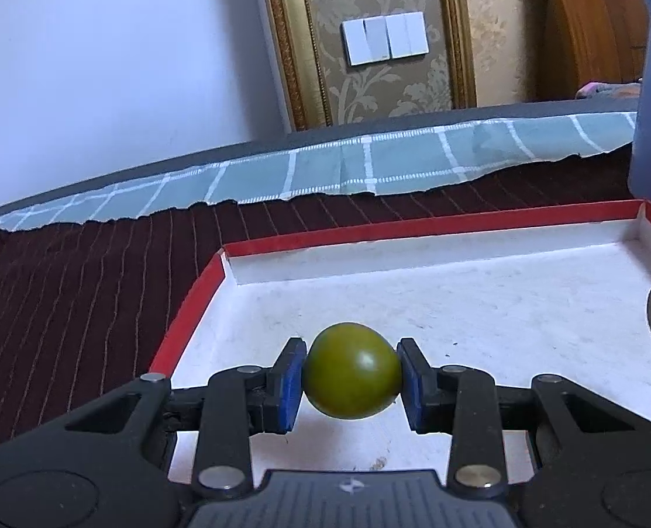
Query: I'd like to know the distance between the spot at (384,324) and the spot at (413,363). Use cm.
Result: 13 centimetres
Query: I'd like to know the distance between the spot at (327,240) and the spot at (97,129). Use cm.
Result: 74 centimetres
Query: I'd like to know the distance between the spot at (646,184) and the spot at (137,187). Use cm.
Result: 60 centimetres
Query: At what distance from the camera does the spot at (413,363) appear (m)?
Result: 0.12 metres
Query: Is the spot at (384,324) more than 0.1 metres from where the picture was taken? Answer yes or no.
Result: yes
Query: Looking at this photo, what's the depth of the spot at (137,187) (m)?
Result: 0.56 metres
